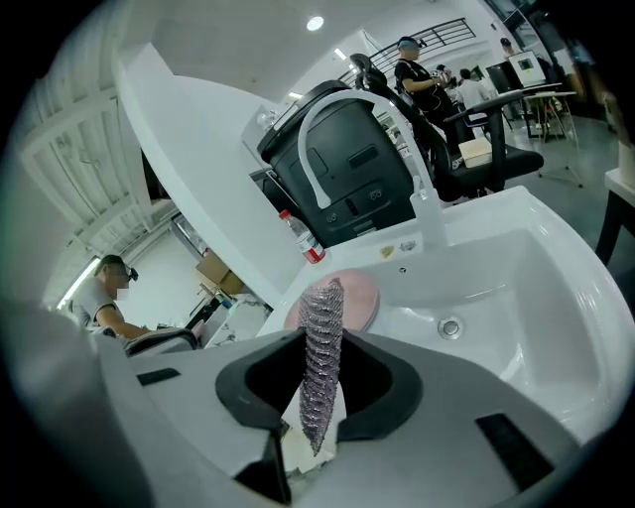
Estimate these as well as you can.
From the viewpoint of this photo, the spot at pixel 436,313 is 0.304 meters away.
The estimated depth of the spot at pixel 236,244 from the camera is 0.454 meters.
The camera depth at the spot at pixel 385,232 is 0.413 meters.
The camera is separated from the spot at pixel 238,254 by 0.468 meters.
